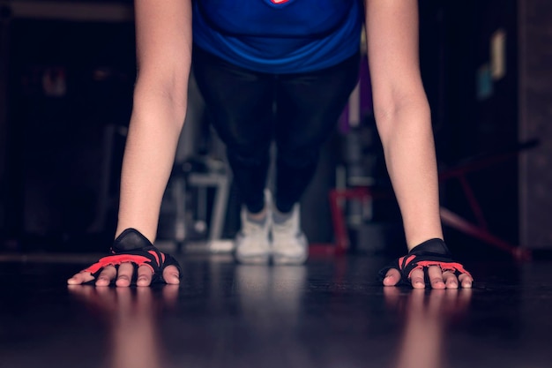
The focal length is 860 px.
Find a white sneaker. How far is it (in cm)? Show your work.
Location: (254, 237)
Edge pixels: (249, 263), (265, 191)
Apparent size = sqrt((265 - 249)^2 + (263 - 191)^2) = 74 px
Actual size ≈ 18.9 cm
Depth = focal length * actual size / apparent size = 860 * 18.9 / 74 = 219.6 cm
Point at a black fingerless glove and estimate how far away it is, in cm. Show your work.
Location: (136, 256)
Edge pixels: (84, 269), (177, 261)
Apparent size = sqrt((177 - 84)^2 + (269 - 261)^2) = 93 px
Actual size ≈ 15.3 cm
Depth = focal length * actual size / apparent size = 860 * 15.3 / 93 = 141.5 cm
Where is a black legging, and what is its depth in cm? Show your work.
Location: (271, 121)
Edge pixels: (193, 66), (318, 153)
Apparent size = sqrt((318 - 193)^2 + (153 - 66)^2) = 152 px
Actual size ≈ 34.0 cm
Depth = focal length * actual size / apparent size = 860 * 34.0 / 152 = 192.4 cm
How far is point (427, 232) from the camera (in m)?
1.458
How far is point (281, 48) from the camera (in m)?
1.733
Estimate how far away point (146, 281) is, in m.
1.378
